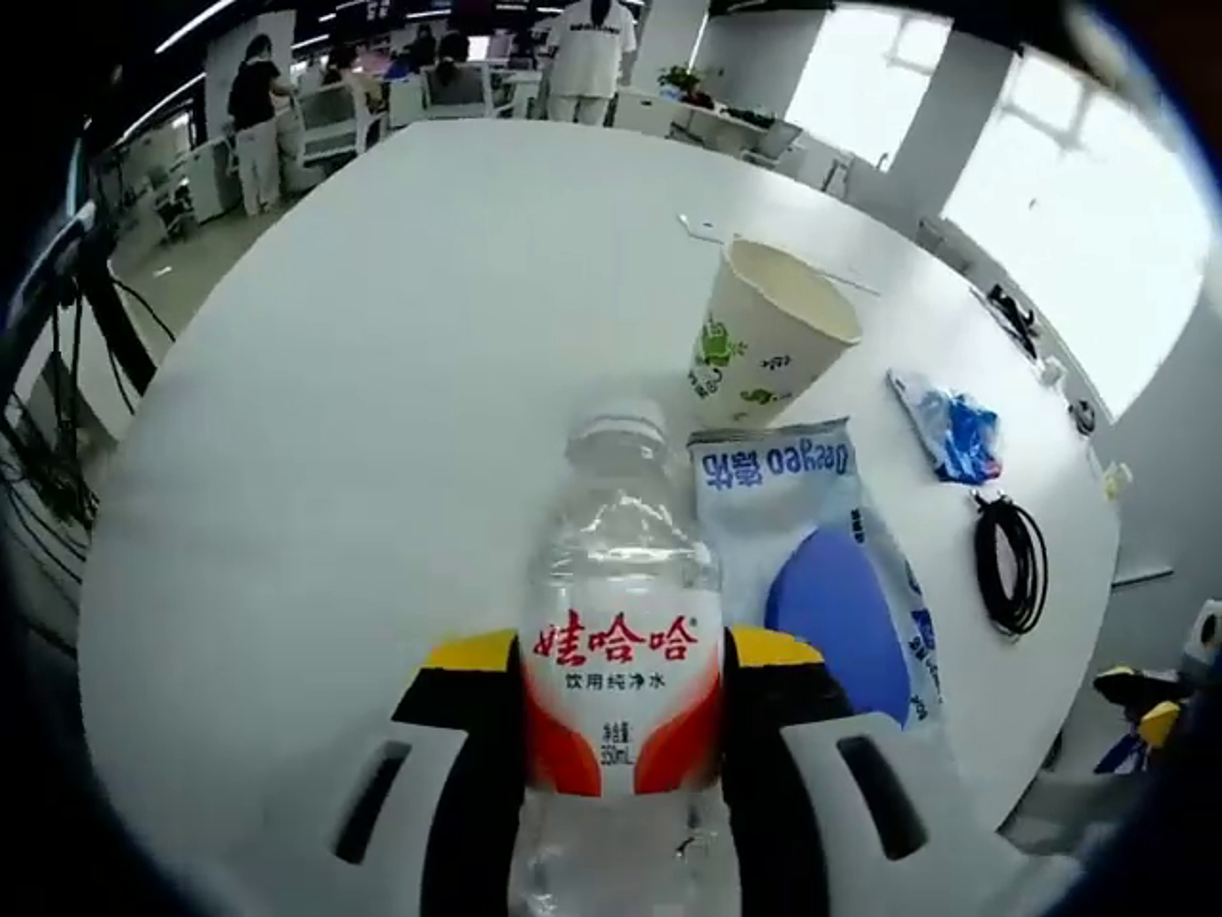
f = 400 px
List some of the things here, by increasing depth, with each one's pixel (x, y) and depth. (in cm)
white paper cup: [774, 323]; 14.4 cm
white plastic packet: [802, 549]; 16.1 cm
blue snack wrapper: [959, 436]; 26.0 cm
white office chair: [781, 136]; 217.7 cm
white office chair: [652, 115]; 221.8 cm

